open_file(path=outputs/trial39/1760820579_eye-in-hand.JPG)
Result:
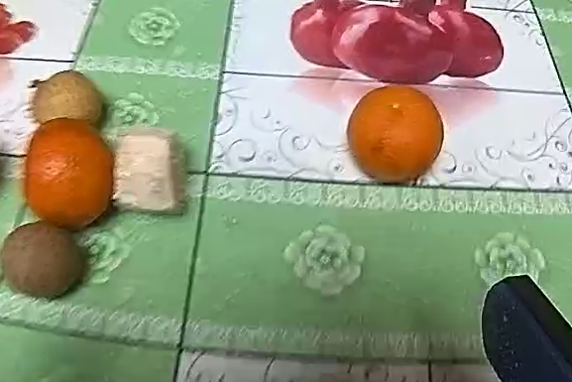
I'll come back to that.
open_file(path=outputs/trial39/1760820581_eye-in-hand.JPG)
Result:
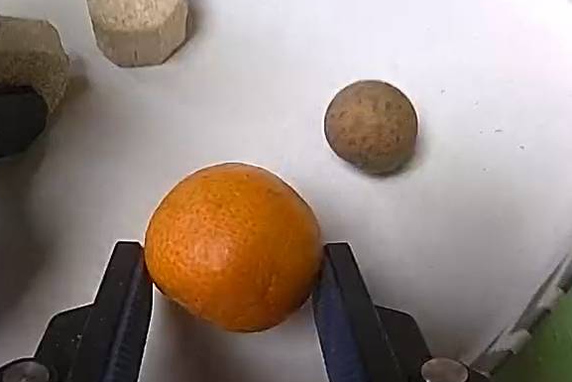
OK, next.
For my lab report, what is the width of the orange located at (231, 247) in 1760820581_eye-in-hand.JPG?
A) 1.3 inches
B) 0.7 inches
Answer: A)
